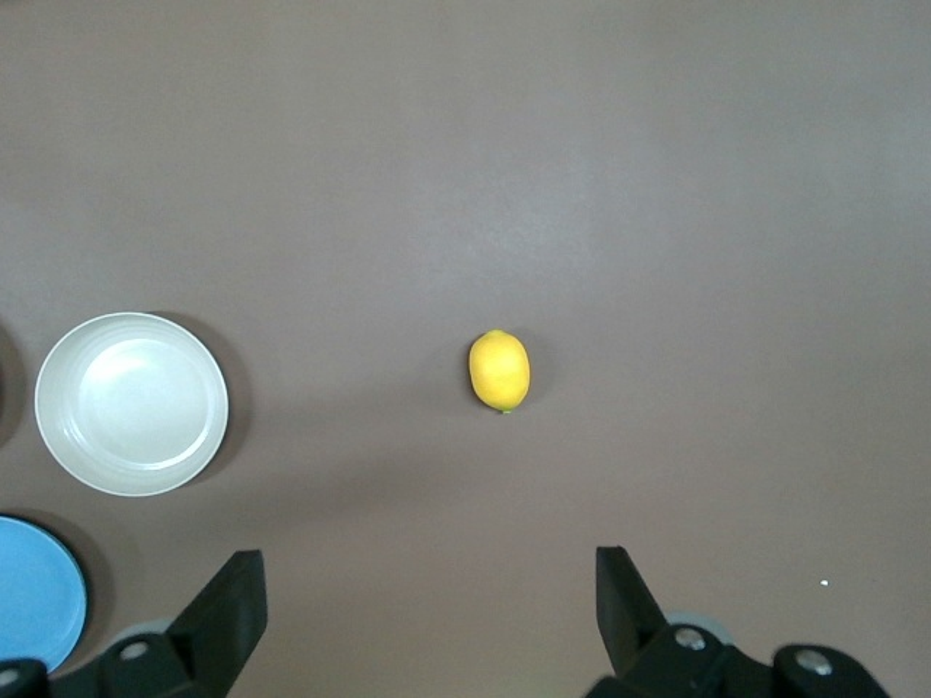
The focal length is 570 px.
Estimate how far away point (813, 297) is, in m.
0.65
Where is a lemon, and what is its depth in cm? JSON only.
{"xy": [501, 368], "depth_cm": 58.3}
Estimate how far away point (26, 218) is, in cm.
59.1
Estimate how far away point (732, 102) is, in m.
0.63
